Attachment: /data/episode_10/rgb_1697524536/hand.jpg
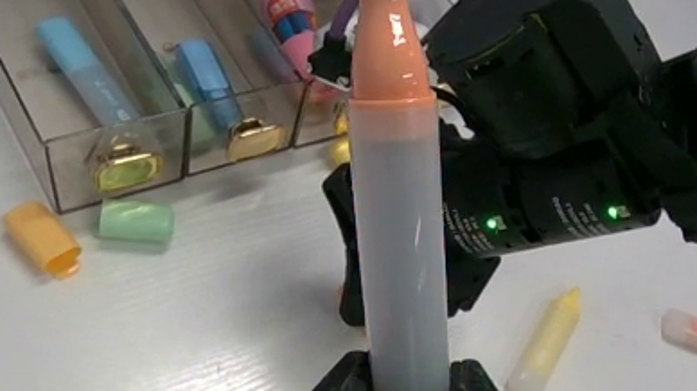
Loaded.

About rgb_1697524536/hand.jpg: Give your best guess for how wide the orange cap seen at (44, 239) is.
About 23 mm
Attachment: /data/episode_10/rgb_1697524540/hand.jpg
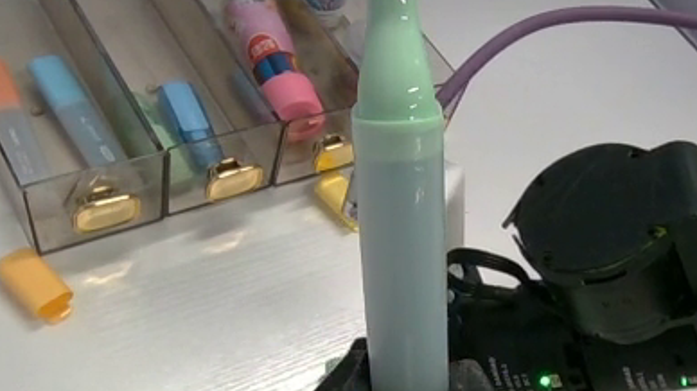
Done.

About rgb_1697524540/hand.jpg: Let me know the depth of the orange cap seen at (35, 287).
About 382 mm
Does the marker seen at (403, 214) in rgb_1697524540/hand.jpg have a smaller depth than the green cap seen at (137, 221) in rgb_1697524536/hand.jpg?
Yes
